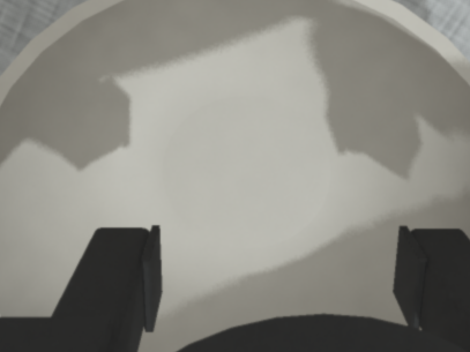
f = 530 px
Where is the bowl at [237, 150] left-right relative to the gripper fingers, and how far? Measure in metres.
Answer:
0.010 to the left
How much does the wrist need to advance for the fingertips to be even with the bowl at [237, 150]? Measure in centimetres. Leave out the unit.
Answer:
3.2
